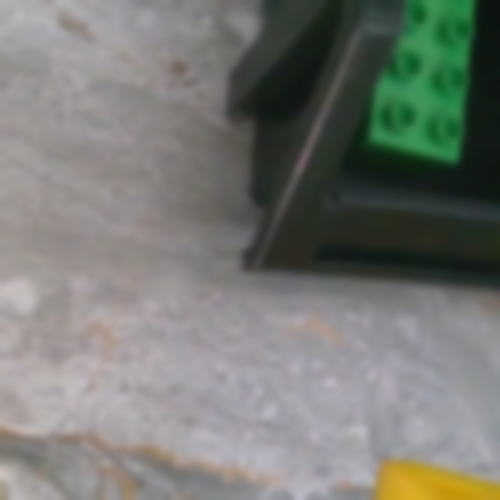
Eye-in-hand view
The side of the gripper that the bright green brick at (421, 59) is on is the right.
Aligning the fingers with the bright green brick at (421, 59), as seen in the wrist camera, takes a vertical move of 2.5 in up.
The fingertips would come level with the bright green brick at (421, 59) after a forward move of 4.2 in.
